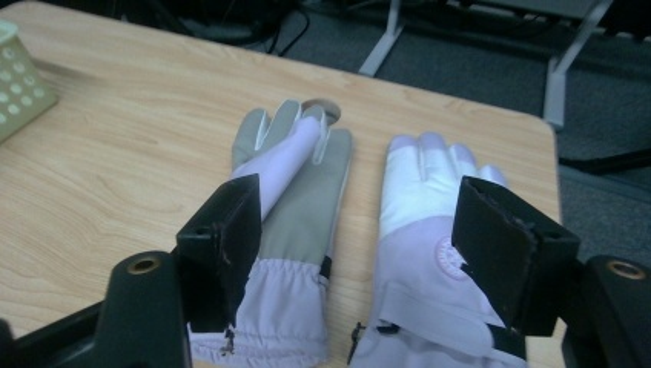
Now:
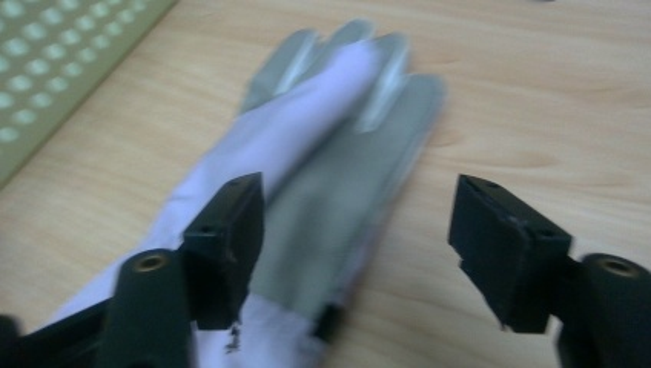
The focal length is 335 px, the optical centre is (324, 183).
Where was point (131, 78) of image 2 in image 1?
out of view
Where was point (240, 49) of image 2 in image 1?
[92, 148]
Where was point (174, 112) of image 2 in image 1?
[22, 196]
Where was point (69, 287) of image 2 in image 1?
out of view
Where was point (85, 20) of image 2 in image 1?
out of view
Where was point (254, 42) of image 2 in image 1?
[105, 143]
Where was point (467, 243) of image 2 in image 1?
on the gripper
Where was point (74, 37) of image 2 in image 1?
out of view
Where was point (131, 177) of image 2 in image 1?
out of view
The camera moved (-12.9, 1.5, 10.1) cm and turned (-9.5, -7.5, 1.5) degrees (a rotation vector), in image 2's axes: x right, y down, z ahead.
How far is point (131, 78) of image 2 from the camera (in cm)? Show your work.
Same point in image 1: out of view, so can't triangulate
Depth ≈ 25.6 cm
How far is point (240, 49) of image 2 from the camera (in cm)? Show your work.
Same point in image 1: (92, 148)
Lens distortion: small
Without the rotation = (92, 148) rotated by (9.5, 7.5, -1.5) degrees = (145, 101)
Parallax in x = 145 − 240 = -95 px
Pixels from centre = 145 − 324 = -179 px
Depth = (focal length × move right − pixels from centre × move ahead) ÷ parallax = (335 × (-12.9) − (-179) × 10.1) ÷ (-95) = (-4321.5 − (-1807.9)) ÷ (-95) = -2513.6 ÷ (-95) = 26.5 cm
